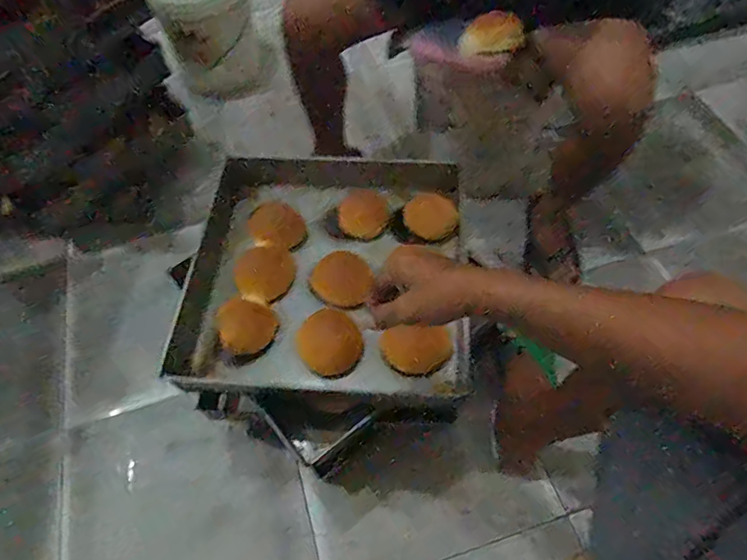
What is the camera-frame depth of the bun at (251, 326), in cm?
76.7
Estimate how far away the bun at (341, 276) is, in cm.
81.2
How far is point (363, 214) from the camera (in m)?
0.829
